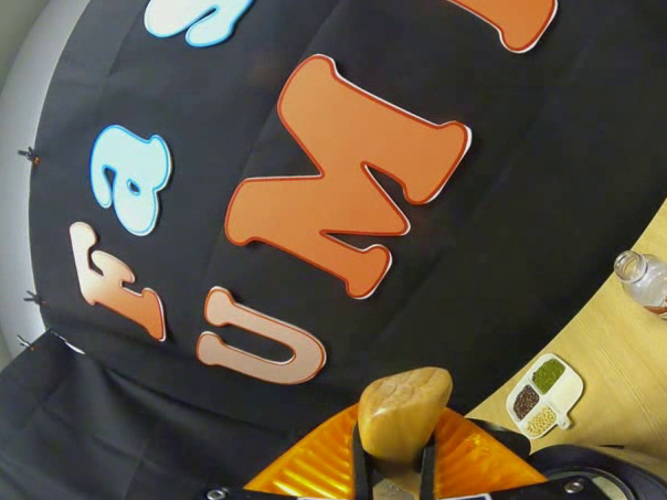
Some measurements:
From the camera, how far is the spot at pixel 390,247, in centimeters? 53.7
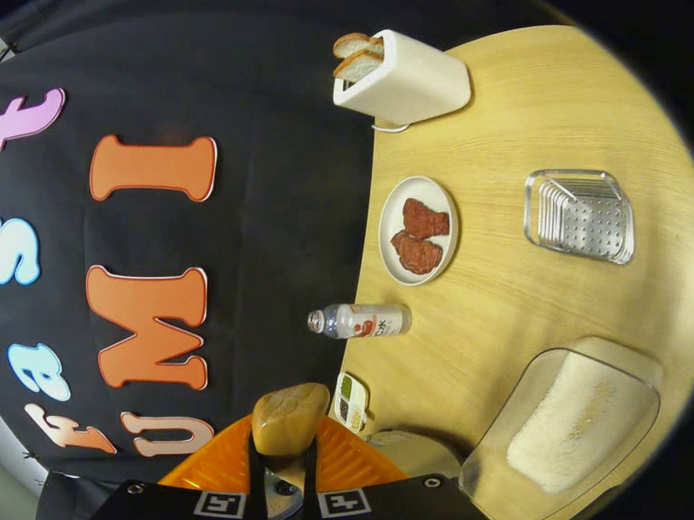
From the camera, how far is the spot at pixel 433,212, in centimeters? 43.6
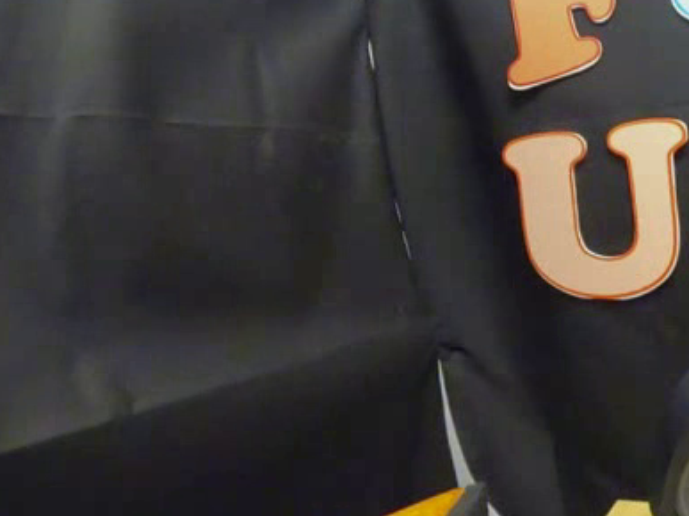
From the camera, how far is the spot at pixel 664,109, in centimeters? 71.7
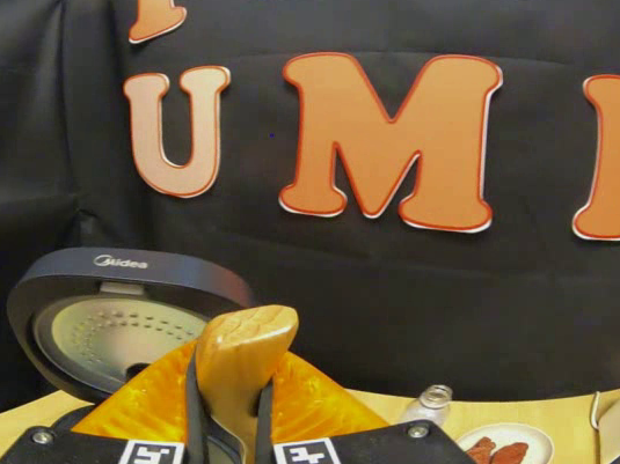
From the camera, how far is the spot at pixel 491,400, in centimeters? 57.5
